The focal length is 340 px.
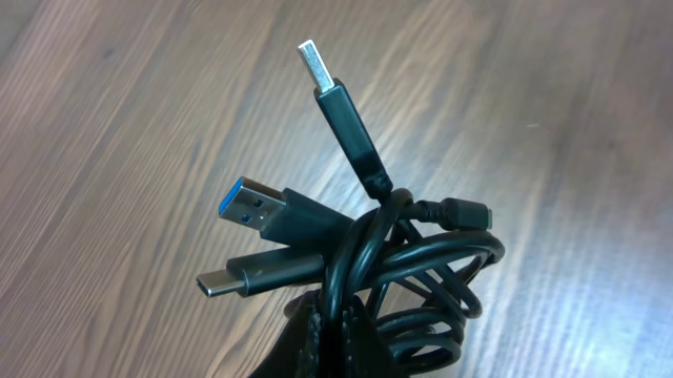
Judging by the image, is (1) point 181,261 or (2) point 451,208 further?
(1) point 181,261

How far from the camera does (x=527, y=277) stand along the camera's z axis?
267mm

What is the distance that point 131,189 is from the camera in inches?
12.74

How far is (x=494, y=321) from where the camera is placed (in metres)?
0.26

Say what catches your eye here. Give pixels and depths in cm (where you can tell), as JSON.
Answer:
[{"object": "bunched cables", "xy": [421, 264]}, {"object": "plugs", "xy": [258, 211], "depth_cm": 10.8}]

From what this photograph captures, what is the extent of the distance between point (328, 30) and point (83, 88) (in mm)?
260

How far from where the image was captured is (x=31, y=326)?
313mm

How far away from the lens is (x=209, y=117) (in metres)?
0.33

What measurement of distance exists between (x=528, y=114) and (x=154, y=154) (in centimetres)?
34.2

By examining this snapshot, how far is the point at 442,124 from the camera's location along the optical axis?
296 millimetres

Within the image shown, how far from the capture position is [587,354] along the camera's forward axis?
252mm

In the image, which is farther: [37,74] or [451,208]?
[37,74]

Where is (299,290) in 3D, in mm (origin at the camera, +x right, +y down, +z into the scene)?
(-32, 85, 287)

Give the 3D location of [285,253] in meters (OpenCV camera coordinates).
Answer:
(-0.016, 0.020, 0.106)

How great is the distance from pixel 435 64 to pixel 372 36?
0.213 feet

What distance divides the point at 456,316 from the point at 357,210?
165 millimetres

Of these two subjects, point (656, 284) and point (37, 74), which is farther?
point (37, 74)

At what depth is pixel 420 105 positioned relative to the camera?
30.1 cm
